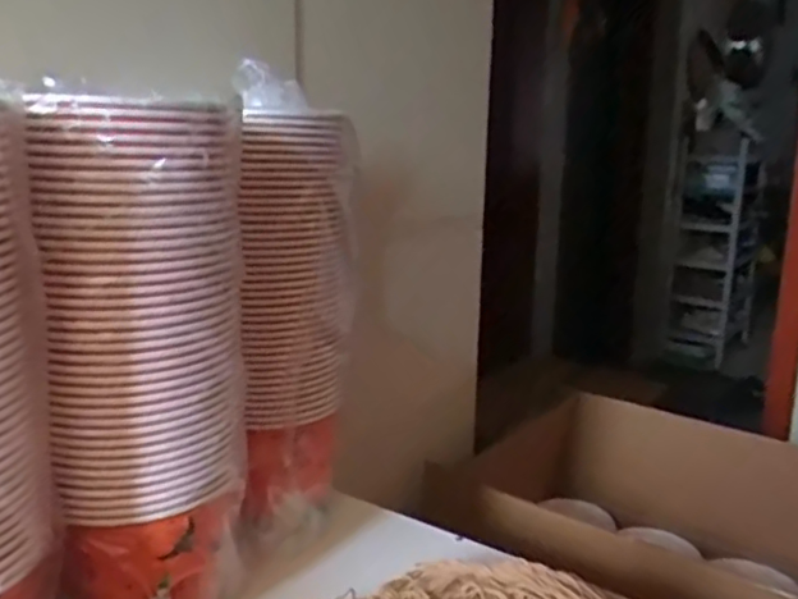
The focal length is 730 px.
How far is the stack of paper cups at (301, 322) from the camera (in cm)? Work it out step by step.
Edges: (262, 60), (271, 527)
True size ≈ 44.3 cm
Size in the image = √((271 - 262)² + (527 - 60)²) = 467 px
Distance from the camera = focal length · true size / size in the image = 730 · 44.3 / 467 = 69.2 cm
